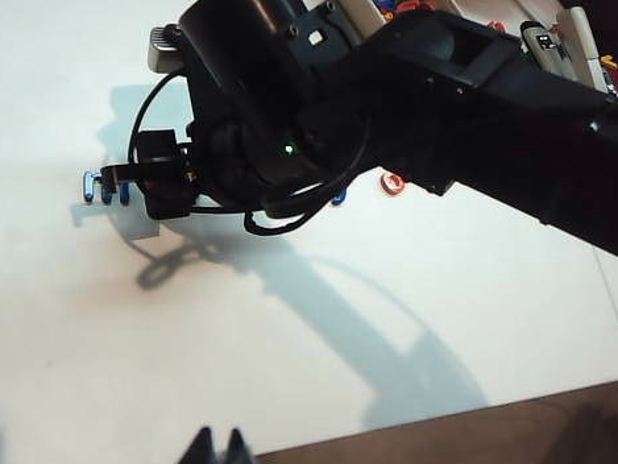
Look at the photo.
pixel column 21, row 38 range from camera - 0.48 metres
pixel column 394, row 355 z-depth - 0.53 metres
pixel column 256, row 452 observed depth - 0.45 metres
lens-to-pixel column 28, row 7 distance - 0.49 metres
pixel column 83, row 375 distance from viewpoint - 0.41 metres
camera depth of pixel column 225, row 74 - 0.30 metres
